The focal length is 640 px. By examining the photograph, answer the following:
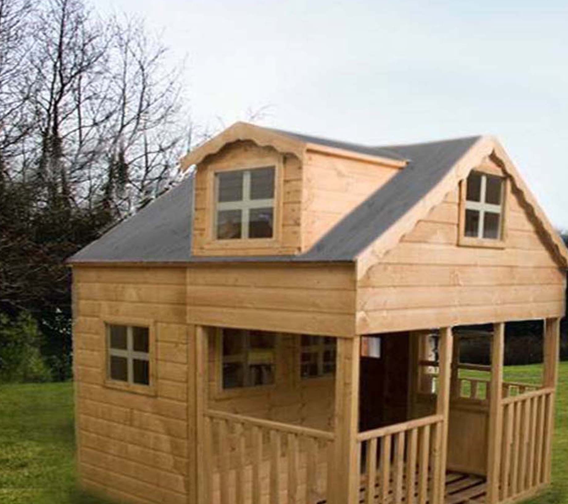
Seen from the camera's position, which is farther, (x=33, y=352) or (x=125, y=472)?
(x=125, y=472)

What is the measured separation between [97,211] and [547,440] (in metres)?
5.65

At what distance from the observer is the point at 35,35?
5.00 metres

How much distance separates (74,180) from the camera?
4.83 metres

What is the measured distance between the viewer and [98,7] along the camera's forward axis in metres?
5.51

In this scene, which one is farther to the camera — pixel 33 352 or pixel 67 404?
pixel 67 404

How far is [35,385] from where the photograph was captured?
4.27 meters

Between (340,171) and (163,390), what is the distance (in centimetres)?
271

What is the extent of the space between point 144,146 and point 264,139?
1.65 m

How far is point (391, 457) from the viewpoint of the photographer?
8951 mm

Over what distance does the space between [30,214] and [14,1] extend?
1.82 m

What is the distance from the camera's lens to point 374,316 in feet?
16.0

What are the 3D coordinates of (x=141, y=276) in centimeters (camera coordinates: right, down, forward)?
(-139, 24, 639)

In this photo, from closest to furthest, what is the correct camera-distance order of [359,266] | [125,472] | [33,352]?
[33,352] → [359,266] → [125,472]

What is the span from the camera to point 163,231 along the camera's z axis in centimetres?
660

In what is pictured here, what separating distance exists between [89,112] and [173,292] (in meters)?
1.75

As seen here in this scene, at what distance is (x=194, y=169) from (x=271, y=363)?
2120 mm

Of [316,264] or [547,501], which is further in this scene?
[547,501]

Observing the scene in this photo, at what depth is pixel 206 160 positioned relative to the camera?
5601 mm

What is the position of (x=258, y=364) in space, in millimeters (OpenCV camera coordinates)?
(-258, 1149, 6555)

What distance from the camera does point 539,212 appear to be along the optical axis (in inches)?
266

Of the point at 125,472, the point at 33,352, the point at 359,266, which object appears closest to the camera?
the point at 33,352

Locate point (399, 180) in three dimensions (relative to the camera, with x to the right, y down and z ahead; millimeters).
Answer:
(1018, -632, 5639)
